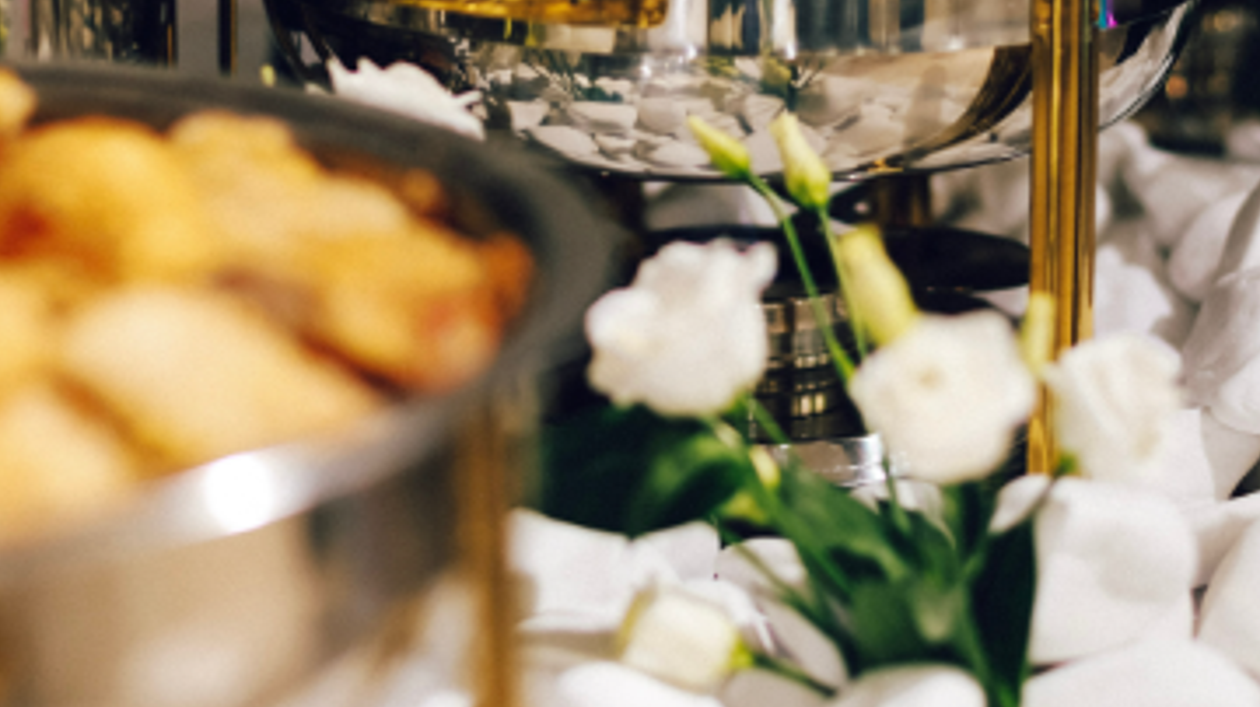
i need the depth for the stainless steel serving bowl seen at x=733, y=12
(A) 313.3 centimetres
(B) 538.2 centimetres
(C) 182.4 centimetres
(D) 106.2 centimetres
(D)
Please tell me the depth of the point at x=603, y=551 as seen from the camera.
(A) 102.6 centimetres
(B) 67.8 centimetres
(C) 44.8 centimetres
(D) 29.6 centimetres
(A)
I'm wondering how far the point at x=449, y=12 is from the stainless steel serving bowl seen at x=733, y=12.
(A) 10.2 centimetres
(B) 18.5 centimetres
(A)
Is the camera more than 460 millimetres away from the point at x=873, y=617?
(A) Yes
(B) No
(A)
